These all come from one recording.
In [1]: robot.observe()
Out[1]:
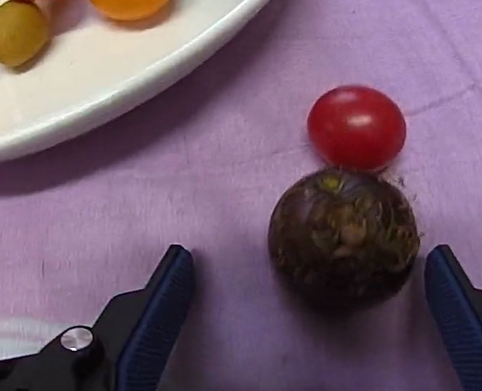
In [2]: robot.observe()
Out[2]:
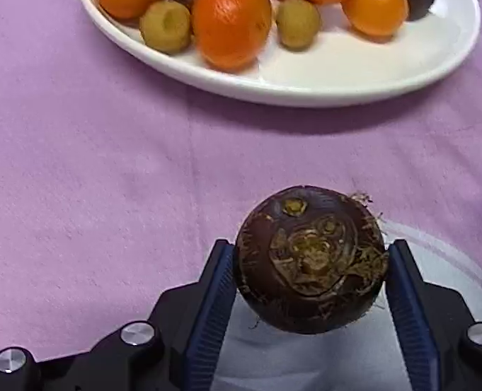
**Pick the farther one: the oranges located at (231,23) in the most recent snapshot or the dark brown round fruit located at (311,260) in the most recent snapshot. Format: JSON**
{"answer": "oranges"}

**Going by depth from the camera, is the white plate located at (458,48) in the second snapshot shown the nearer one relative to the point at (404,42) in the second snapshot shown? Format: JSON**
{"answer": true}

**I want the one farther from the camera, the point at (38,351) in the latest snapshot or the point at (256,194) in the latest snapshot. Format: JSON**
{"answer": "point at (256,194) in the latest snapshot"}

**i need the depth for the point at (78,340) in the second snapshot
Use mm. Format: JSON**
{"answer_mm": 152}

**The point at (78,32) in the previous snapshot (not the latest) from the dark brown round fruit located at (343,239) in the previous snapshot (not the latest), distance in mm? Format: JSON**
{"answer_mm": 135}

